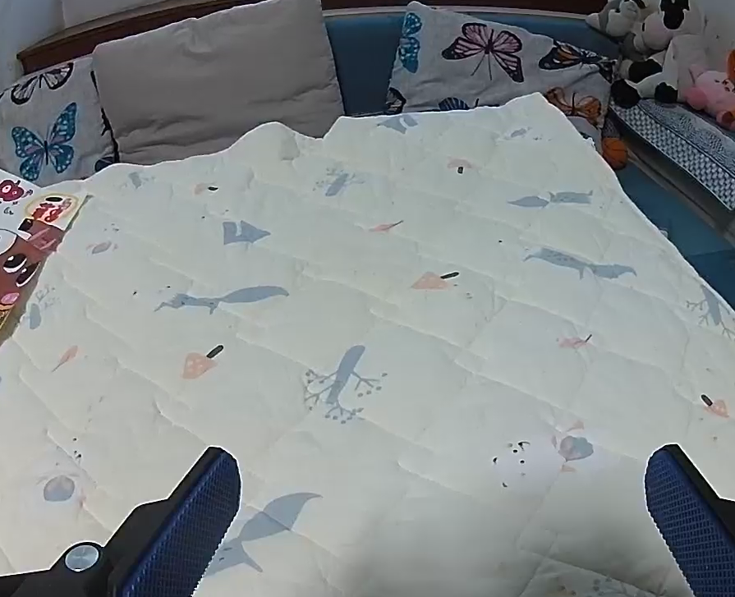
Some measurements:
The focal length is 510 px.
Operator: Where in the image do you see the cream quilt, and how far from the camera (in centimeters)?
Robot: (359,326), 34.5 cm
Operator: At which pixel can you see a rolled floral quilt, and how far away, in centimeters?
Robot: Not in frame.
